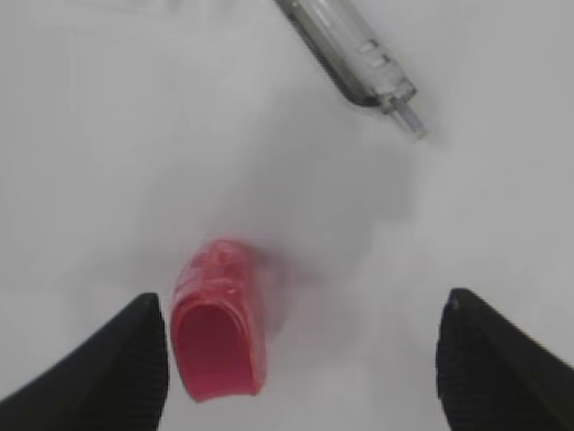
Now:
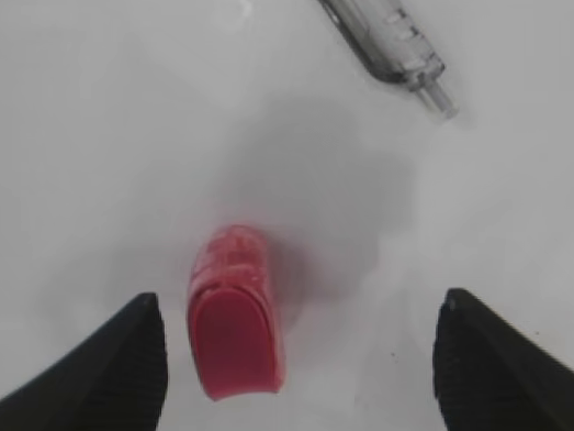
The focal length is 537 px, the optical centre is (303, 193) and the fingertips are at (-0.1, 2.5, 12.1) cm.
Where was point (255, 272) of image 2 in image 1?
[234, 285]
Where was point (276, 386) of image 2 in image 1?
[255, 389]
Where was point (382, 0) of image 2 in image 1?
[356, 31]
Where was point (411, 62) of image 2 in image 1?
[382, 87]
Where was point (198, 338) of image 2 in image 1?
[179, 346]
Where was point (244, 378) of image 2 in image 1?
[223, 382]
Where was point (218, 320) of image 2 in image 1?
[198, 330]
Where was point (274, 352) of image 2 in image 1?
[252, 358]
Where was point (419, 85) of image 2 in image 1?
[392, 108]
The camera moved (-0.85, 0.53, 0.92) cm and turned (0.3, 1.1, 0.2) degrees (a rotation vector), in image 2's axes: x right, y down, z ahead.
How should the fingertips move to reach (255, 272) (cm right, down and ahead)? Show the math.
Match in image 1: (234, 285)
Lens distortion: small
Without the rotation = (234, 285) rotated by (-0.3, -1.1, -0.2) degrees = (224, 288)
Parallax in x = 224 − 255 = -31 px
Pixels from centre = 224 − 303 = -79 px
Depth = (focal length × move right − pixels from centre × move ahead) ÷ parallax = (537 × (-0.85) − (-79) × 0.92) ÷ (-31) = (-456.45 − (-72.68)) ÷ (-31) = -383.77 ÷ (-31) = 12.4 cm
Right of the camera = (x − centre x) × depth ÷ focal length = (255 − 303) × 12.4 ÷ 537 = -1.1 cm
Down from the camera = (y − centre y) × depth ÷ focal length = (272 − 193) × 12.4 ÷ 537 = 1.8 cm
From the fingertips = (right, down, depth) − fingertips = (-1.1, 1.8, 12.4) − (-0.1, 2.5, 12.1) = (-1.0, -0.7, 0.3) cm
Is that point where the fingertips would close? maybe
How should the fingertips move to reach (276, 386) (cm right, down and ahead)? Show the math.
Match in image 1: (255, 389)
Lens distortion: small
Without the rotation = (255, 389) rotated by (-0.3, -1.1, -0.2) degrees = (245, 393)
Parallax in x = 245 − 276 = -31 px
Pixels from centre = 245 − 303 = -58 px
Depth = (focal length × move right − pixels from centre × move ahead) ÷ parallax = (537 × (-0.85) − (-58) × 0.92) ÷ (-31) = (-456.45 − (-53.36)) ÷ (-31) = -403.09 ÷ (-31) = 13.0 cm
Right of the camera = (x − centre x) × depth ÷ focal length = (276 − 303) × 13.0 ÷ 537 = -0.7 cm
Down from the camera = (y − centre y) × depth ÷ focal length = (386 − 193) × 13.0 ÷ 537 = 4.7 cm
From the fingertips = (right, down, depth) − fingertips = (-0.7, 4.7, 13.0) − (-0.1, 2.5, 12.1) = (-0.6, 2.2, 0.9) cm
Is that point where the fingertips would close? no
